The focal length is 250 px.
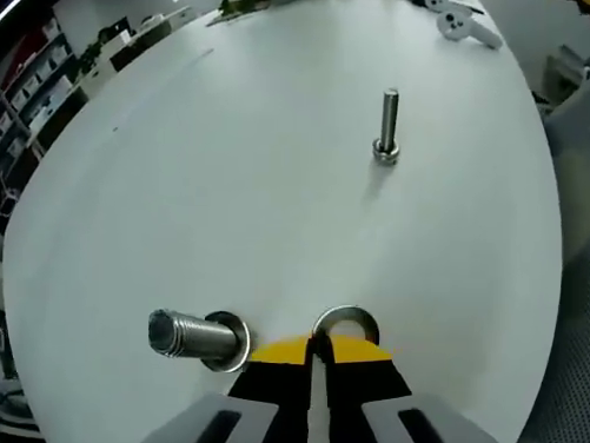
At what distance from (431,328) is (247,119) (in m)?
0.240

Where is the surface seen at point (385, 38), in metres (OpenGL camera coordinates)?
(0.139, 0.298, -0.304)

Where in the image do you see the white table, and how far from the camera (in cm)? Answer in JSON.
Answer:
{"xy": [217, 174], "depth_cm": 20.6}

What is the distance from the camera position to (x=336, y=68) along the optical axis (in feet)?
0.863

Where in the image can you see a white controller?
[458,24]

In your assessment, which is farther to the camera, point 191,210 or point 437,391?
point 191,210

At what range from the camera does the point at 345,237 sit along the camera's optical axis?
15.5cm

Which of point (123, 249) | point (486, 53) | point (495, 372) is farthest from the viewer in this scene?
point (486, 53)

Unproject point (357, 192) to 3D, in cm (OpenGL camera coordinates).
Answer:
(4.3, 2.0, -16.9)

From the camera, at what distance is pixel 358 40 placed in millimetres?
307

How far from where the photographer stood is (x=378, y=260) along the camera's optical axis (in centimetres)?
14.3

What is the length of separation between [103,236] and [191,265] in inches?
5.41

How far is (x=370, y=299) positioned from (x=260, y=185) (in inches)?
4.51

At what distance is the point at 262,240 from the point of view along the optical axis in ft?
0.544

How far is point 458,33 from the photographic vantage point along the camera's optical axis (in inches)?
10.80

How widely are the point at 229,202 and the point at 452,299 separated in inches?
6.70

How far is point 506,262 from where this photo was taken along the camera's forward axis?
0.395 ft

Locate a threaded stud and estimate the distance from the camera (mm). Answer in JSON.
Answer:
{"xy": [199, 339], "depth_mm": 90}

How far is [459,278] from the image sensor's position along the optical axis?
0.126 m

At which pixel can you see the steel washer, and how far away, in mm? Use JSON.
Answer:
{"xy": [346, 318], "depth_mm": 123}

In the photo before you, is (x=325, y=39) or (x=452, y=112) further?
(x=325, y=39)
